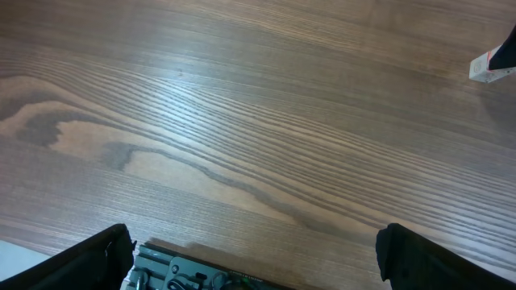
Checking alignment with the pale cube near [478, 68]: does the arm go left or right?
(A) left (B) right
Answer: (B)
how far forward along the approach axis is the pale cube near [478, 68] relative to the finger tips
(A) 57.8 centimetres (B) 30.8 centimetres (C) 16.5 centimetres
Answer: (B)
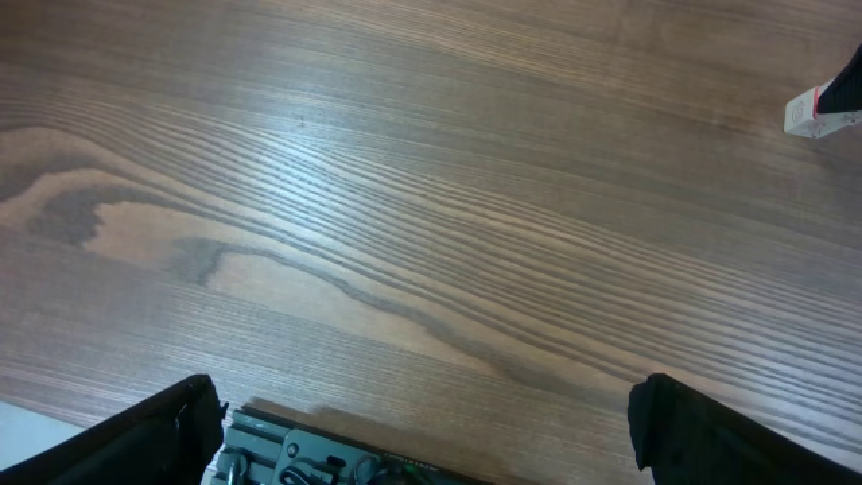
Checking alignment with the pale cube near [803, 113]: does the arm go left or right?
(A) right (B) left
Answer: (A)
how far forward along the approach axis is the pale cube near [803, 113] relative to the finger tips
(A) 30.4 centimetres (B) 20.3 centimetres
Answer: (A)
